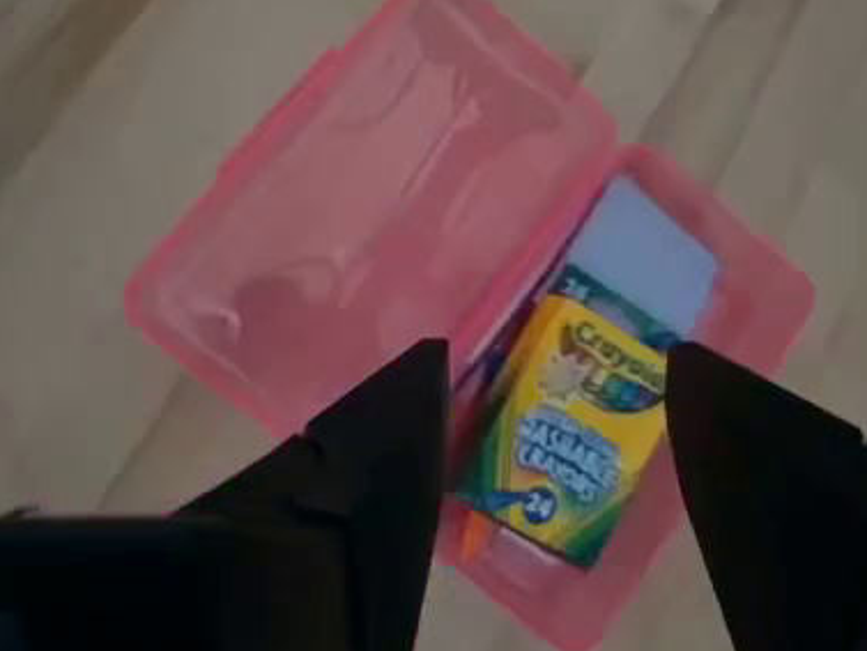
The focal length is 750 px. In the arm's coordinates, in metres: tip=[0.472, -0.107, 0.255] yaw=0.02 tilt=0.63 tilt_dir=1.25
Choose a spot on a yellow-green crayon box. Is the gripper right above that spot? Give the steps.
Yellow-green crayon box: pixel (576, 433)
Where the gripper would land: (395, 418)
Error right in the picture ≈ 0.075 m
Error up in the picture ≈ -0.007 m
Picture right, in the arm's axes = (cos(yaw), sin(yaw)) = (cos(0.02), sin(0.02)) = (1.000, 0.020)
Picture up, in the arm's axes = (-sin(yaw), cos(yaw)) = (-0.020, 1.000)
Move = error right × picture right + error up × picture up = 0.075 × (1.000, 0.020) + (-0.007) × (-0.020, 1.000) = (0.075, -0.005) m
Target = tip + move = (0.472, -0.107) + (0.075, -0.005) = (0.547, -0.112) m
Length of the move = √(0.075² + (-0.005)²) = 0.075 m
Lined up (within 0.02 m)? 0.075 ≥ 0.02, so no
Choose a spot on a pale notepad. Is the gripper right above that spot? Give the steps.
Pale notepad: pixel (645, 261)
Where the gripper would land: (395, 418)
Error right in the picture ≈ 0.121 m
Error up in the picture ≈ 0.077 m
Picture right, in the arm's axes = (cos(yaw), sin(yaw)) = (cos(0.02), sin(0.02)) = (1.000, 0.020)
Picture up, in the arm's axes = (-sin(yaw), cos(yaw)) = (-0.020, 1.000)
Move = error right × picture right + error up × picture up = 0.121 × (1.000, 0.020) + 0.077 × (-0.020, 1.000) = (0.119, 0.079) m
Target = tip + move = (0.472, -0.107) + (0.119, 0.079) = (0.591, -0.028) m
Length of the move = √(0.119² + 0.079²) = 0.143 m
Lined up (within 0.02 m)? 0.143 ≥ 0.02, so no
